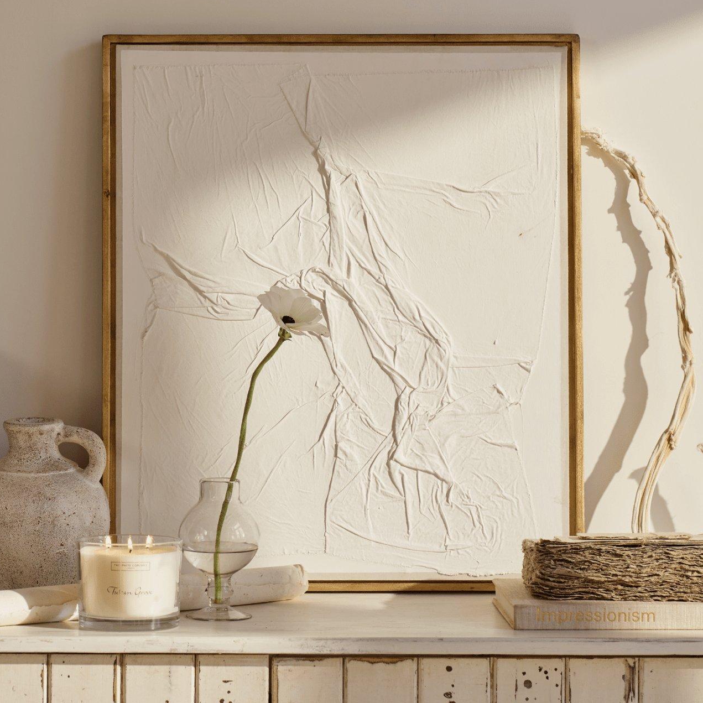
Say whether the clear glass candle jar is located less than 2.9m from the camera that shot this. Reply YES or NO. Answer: YES.
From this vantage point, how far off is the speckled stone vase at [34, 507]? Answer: 1.51m.
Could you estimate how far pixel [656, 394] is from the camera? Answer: 1.66m.
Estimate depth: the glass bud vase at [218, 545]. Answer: 1.48m.
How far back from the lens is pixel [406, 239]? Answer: 1.64m.
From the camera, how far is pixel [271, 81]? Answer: 1.64m.
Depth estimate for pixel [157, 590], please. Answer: 1.43m.
